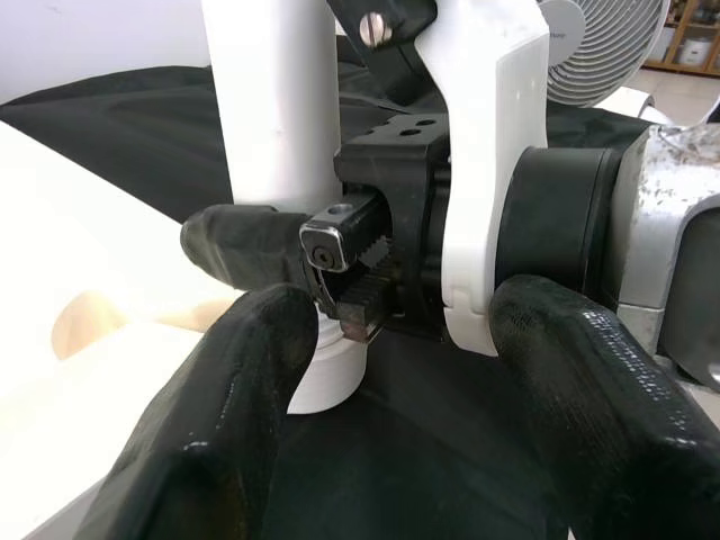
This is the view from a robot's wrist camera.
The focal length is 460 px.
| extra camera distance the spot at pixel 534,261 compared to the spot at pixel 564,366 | 2.8 cm. |
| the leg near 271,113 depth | 13.6 cm. |
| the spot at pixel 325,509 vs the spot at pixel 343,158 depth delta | 6.3 cm. |
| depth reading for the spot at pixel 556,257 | 9.7 cm. |
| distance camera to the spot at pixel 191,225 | 15.6 cm. |
